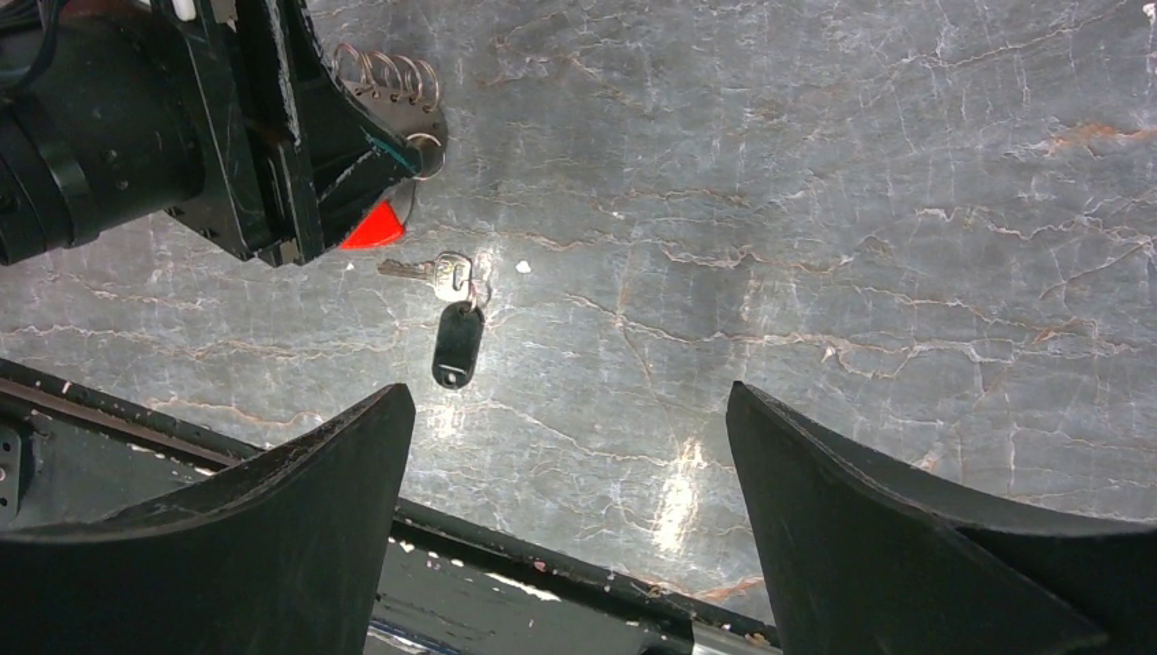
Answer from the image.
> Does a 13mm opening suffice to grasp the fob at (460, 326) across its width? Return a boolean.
False
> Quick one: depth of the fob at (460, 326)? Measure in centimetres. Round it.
31cm
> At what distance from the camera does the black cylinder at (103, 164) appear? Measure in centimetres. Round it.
16cm
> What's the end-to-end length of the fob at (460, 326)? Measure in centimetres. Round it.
5cm
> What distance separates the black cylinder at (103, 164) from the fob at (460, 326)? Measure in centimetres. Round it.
18cm
